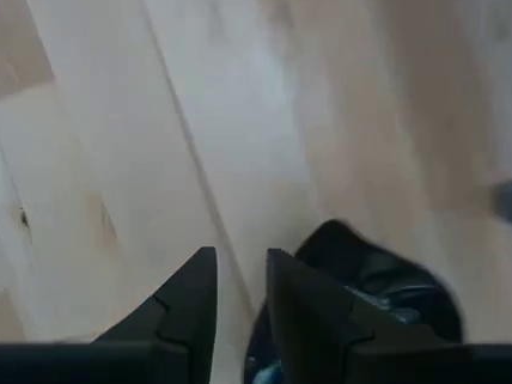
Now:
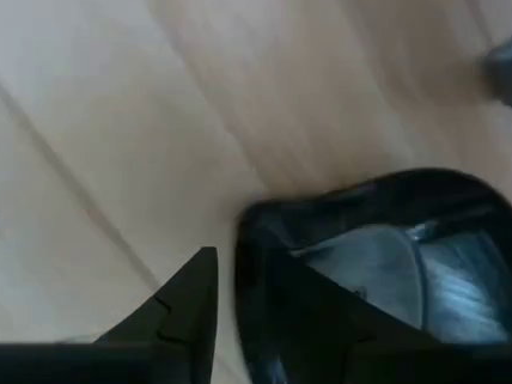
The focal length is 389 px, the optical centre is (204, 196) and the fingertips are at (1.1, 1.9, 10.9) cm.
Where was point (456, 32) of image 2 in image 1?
[476, 167]
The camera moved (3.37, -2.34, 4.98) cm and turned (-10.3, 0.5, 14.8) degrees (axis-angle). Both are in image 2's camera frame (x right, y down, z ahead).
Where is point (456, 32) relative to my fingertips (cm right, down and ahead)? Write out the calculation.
In image 1: (476, 167)
Lens distortion: small
With the camera's turn undone = (476, 167) rotated by (10.3, -0.5, -14.8) degrees = (457, 24)
Disparity in y = 24 − 32 = -8 px, too small to triangulate
Estimated depth ≈ 10.8 cm
Right of the camera = (x − centre x) × depth ÷ focal length = (456 − 204) × 10.8 ÷ 389 = 7.0 cm
Down from the camera = (y − centre y) × depth ÷ focal length = (32 − 196) × 10.8 ÷ 389 = -4.6 cm
From the fingertips = (right, down, depth) − fingertips = (7.0, -4.6, 10.8) − (1.1, 1.9, 10.9) = (5.9, -6.5, -0.1) cm
Between the fingers? no
